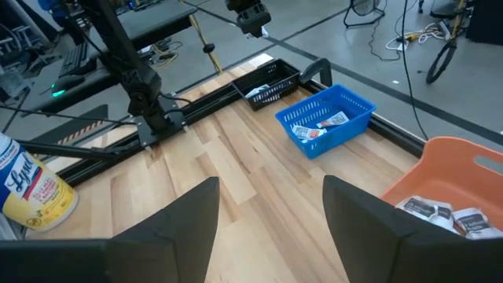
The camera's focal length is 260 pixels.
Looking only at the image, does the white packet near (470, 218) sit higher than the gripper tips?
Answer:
no
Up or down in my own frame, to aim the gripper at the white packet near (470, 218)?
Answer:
down
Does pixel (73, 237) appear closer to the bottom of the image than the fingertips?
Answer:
yes
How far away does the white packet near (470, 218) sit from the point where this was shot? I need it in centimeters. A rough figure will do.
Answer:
32 centimeters
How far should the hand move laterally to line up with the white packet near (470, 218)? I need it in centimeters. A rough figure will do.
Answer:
27 centimeters right
